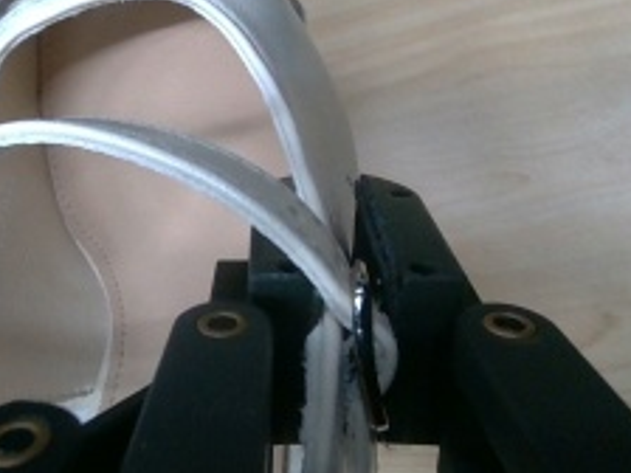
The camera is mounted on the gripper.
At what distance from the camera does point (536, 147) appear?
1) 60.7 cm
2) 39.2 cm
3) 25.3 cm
3
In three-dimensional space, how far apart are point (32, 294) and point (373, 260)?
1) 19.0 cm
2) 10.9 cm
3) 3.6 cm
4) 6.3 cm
2
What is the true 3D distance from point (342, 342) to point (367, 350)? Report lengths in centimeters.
0.5 cm
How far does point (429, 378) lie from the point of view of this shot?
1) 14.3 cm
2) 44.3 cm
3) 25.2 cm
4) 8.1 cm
4
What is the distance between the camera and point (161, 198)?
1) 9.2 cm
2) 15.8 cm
2
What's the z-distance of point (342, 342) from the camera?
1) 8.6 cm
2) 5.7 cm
1
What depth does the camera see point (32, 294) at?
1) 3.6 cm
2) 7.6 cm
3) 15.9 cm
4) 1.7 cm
3
